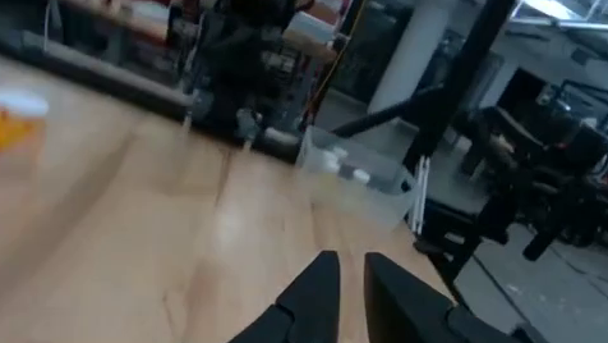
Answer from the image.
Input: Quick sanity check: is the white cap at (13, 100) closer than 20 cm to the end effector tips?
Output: No
